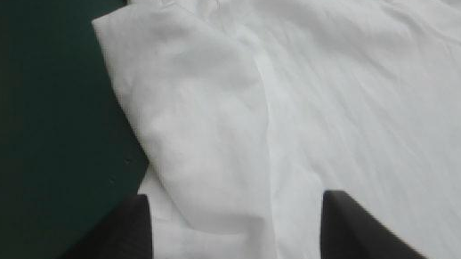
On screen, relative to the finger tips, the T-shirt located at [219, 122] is higher.
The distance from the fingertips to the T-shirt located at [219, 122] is 11 centimetres.
